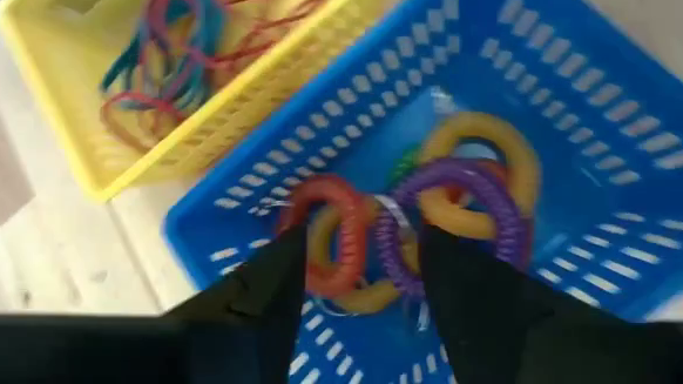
Which vertical adjustment, up or down in the camera picture, aims the jaws straight at the blue basket near (493, 38)? Up.
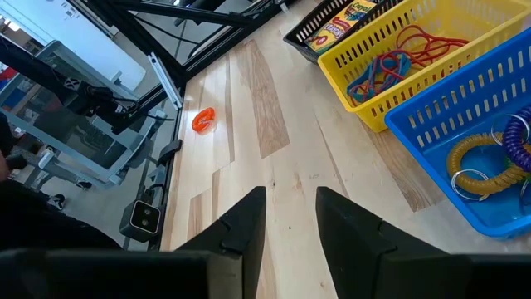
Which vertical adjustment, up or down in the camera picture, aims the jaws straight at the yellow basket near (485, 22)? Up.
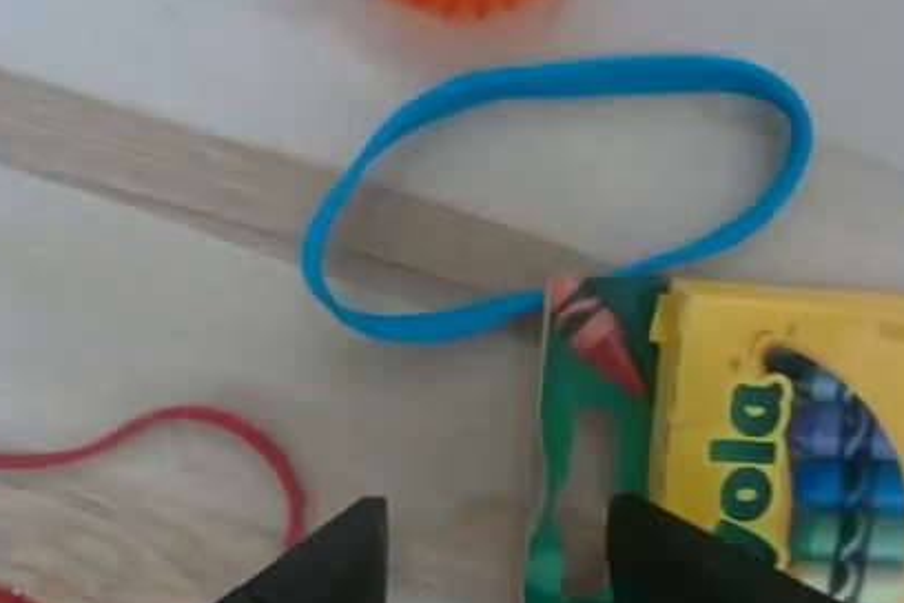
Which vertical adjustment, up or down in the camera picture, aims the jaws straight at the yellow-and-green crayon box near (896, 433)? Up.
